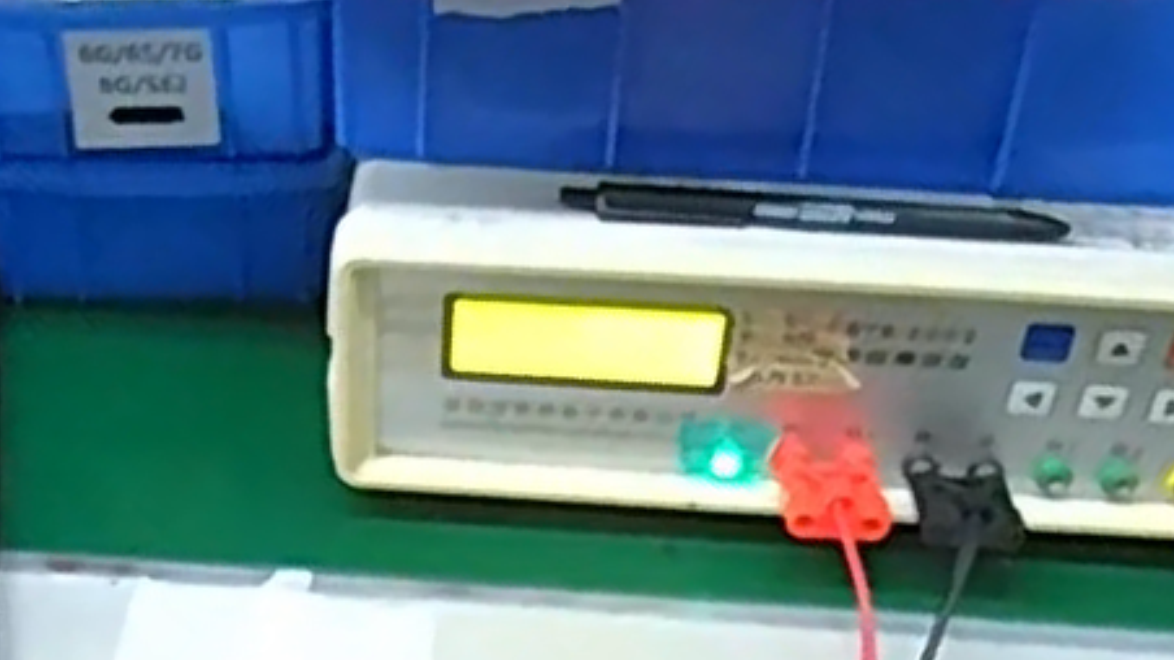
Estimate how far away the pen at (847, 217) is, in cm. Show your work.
Opposite edges: (559, 197), (1070, 230)
Actual size across the line of sight ≈ 14.5 cm
Apparent size = √((1070 − 559)² + (230 − 197)²) = 512 px
Focal length ≈ 1660 px
Distance from the camera = focal length × actual size / apparent size = 1660 × 14.5 / 512 = 47.0 cm
